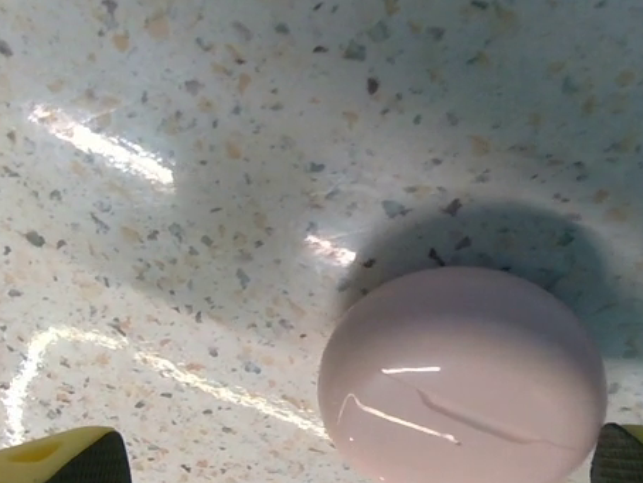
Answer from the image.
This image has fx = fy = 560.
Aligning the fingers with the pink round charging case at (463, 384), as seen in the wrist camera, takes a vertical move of 1.5 cm up.
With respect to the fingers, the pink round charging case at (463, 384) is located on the right.
